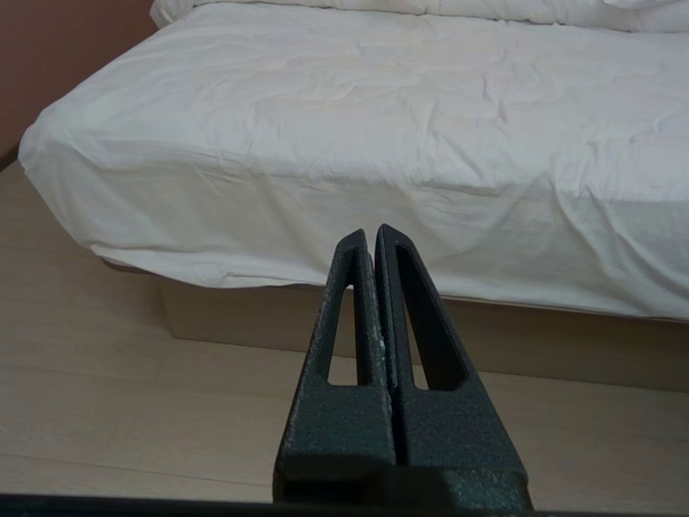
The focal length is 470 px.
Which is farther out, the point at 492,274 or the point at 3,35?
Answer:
It would be the point at 3,35.
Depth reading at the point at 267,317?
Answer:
Around 107.5 cm.
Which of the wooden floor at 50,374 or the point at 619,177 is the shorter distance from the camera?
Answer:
Looks like the point at 619,177.
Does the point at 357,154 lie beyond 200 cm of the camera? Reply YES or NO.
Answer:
NO
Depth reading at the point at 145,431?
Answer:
It's 94.7 cm away.
